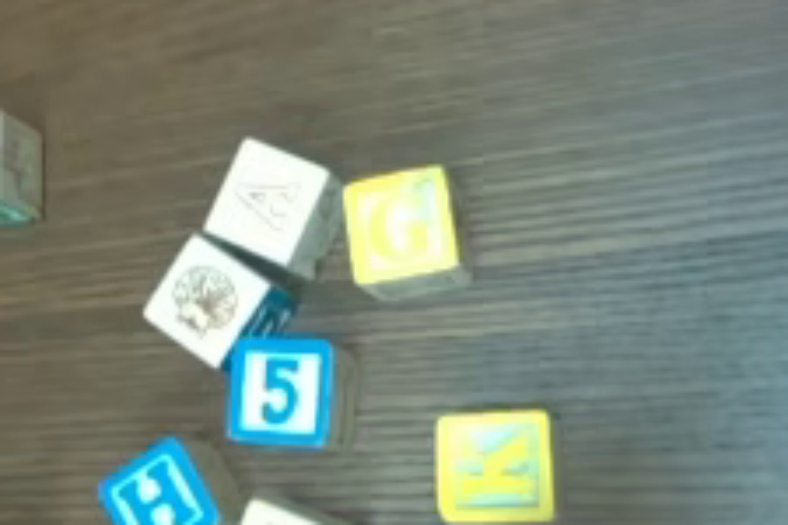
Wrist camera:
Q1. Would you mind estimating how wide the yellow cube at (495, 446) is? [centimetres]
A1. 3 centimetres

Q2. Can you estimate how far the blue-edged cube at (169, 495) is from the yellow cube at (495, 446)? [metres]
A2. 0.10 metres

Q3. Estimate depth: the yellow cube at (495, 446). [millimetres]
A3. 304 millimetres

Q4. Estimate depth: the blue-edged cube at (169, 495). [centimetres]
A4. 33 centimetres

